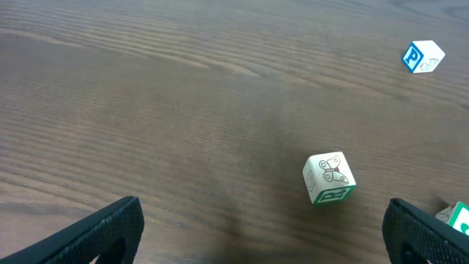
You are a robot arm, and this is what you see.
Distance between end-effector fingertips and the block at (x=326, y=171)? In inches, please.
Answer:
4.8 inches
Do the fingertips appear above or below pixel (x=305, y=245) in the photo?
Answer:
above
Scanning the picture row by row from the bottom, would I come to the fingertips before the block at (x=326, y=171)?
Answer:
yes
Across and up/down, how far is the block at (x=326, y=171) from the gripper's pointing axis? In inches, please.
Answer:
right by 2.0 inches, then down by 2.1 inches
